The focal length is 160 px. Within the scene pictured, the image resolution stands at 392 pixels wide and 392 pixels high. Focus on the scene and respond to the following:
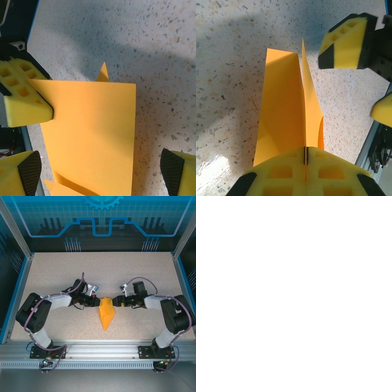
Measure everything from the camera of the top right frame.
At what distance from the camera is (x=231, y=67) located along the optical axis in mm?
127

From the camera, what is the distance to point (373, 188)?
51 millimetres

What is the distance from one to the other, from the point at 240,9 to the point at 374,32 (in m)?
0.135

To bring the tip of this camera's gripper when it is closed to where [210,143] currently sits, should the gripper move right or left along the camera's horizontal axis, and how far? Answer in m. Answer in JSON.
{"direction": "left", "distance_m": 0.067}

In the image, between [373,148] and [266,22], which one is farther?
[373,148]

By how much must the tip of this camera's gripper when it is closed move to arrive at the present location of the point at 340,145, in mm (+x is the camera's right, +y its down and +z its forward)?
(69, 43, 164)

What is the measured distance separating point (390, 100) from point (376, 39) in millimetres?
105

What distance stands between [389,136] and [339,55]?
329mm

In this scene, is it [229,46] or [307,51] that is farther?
[307,51]

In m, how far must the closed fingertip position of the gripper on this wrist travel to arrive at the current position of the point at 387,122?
0.063

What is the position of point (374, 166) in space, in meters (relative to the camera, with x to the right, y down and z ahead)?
(0.191, 0.163, 0.363)

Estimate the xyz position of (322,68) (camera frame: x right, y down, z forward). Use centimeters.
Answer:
(2.9, -3.1, 16.4)

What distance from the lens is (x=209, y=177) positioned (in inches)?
4.56

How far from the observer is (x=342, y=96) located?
26.1cm

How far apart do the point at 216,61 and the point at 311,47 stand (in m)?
0.120

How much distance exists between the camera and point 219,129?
0.397 feet

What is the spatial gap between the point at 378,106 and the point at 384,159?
14.24 inches

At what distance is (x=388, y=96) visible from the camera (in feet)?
0.335

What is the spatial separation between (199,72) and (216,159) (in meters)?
0.063

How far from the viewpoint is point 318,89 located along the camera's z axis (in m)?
0.211

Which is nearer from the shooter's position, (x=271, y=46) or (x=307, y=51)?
(x=271, y=46)

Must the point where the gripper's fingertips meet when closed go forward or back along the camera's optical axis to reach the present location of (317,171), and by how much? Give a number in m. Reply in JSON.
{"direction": "back", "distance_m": 0.029}

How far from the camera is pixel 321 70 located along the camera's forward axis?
0.711 feet

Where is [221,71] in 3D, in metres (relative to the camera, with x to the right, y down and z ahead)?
(-0.054, -0.020, 0.122)

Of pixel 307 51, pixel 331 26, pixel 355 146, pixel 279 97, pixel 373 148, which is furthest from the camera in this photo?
pixel 373 148

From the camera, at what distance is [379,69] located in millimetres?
183

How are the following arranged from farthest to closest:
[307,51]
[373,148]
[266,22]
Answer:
[373,148] > [307,51] > [266,22]
